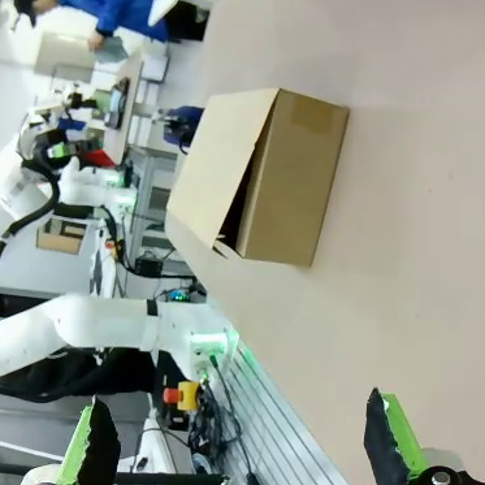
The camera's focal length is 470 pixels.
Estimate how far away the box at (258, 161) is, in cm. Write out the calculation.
Actual span ≈ 18.1 cm
Opposite edges: (236, 250), (277, 89)
Span in the image = √((277 − 236)² + (250 − 89)²) = 166 px
Distance from the camera = focal length × actual span ÷ span in the image = 470 × 18.1 ÷ 166 = 51.2 cm
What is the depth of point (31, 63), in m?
5.054
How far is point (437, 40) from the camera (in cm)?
36.4
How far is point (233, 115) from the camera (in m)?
0.567
